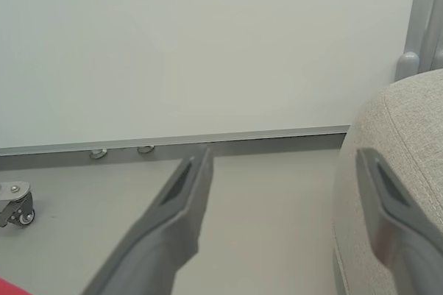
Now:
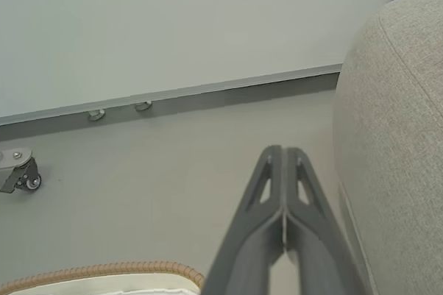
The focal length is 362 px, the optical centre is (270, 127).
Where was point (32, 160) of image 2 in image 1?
[29, 194]
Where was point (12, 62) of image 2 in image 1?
[24, 97]
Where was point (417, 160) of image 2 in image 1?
hidden
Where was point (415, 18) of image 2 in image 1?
[418, 103]
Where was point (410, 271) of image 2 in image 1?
out of view
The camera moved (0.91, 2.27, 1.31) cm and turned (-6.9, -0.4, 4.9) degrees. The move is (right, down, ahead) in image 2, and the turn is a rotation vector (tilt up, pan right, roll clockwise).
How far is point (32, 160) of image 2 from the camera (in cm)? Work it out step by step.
Match in image 1: (29, 194)
Lens distortion: too large to triangulate
Depth by eye ≈ 66.5 cm
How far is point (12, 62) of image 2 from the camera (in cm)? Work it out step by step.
Match in image 1: (24, 97)
Lens distortion: too large to triangulate
Depth by eye ≈ 65.6 cm
